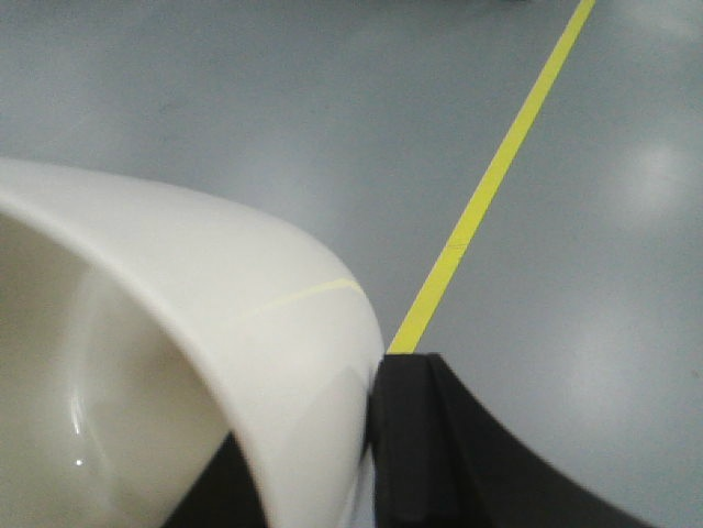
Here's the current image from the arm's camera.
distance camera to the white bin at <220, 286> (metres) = 0.1
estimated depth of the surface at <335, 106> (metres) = 1.8
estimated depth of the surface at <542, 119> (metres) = 1.7
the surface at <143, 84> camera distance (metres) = 1.9
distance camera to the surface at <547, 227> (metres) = 1.5
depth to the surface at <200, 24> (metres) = 2.1
